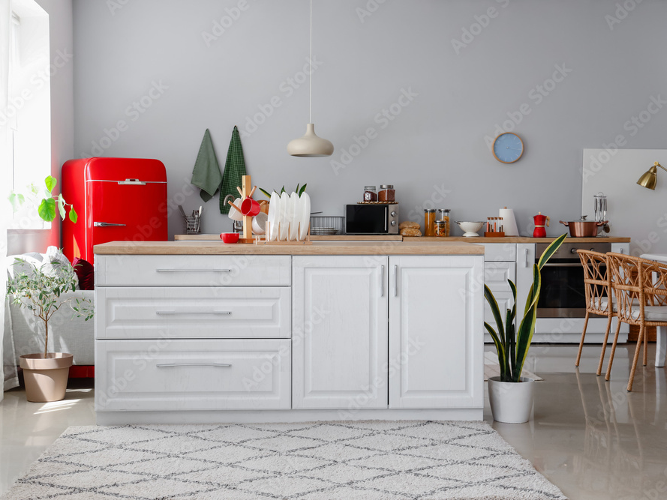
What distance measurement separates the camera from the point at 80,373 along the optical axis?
3.83 meters

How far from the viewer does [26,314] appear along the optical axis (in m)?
3.72

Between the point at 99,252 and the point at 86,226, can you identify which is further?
the point at 86,226

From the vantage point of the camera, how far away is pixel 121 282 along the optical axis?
2.91 metres

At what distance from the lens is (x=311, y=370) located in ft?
9.75

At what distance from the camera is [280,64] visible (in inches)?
233

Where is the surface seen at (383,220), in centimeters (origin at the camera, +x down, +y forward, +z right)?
(-27, 571, 45)

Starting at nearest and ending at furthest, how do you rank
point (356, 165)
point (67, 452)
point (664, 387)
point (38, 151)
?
point (67, 452) → point (664, 387) → point (38, 151) → point (356, 165)

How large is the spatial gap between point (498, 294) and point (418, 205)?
117 centimetres

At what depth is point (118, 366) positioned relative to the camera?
2902 mm

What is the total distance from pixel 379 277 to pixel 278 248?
490mm

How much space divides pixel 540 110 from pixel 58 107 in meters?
4.38

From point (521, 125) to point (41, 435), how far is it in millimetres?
4948

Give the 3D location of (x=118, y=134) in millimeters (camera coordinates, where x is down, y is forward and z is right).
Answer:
(-1061, 5808, -1978)

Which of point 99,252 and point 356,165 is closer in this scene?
point 99,252

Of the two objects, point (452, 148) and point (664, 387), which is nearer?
point (664, 387)

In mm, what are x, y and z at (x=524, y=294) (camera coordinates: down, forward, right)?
(387, 5504, 1645)

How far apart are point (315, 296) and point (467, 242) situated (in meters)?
2.91

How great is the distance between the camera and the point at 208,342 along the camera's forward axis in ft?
9.64

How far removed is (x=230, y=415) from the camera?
300 cm

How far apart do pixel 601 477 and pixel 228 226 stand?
4.16m

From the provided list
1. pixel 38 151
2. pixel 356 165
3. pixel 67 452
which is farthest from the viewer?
pixel 356 165

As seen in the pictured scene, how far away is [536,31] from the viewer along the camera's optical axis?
6115 millimetres
